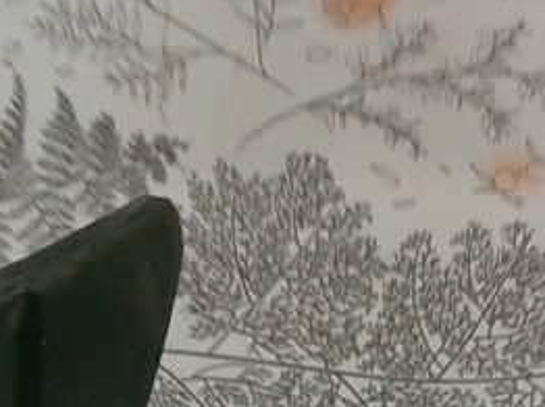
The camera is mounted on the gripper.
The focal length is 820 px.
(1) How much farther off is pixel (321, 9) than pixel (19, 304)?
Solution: 13.0 centimetres
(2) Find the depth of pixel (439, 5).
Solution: 22.4 centimetres
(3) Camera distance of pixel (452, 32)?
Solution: 22.4 centimetres
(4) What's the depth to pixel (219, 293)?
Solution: 23.2 centimetres
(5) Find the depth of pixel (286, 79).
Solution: 23.1 centimetres
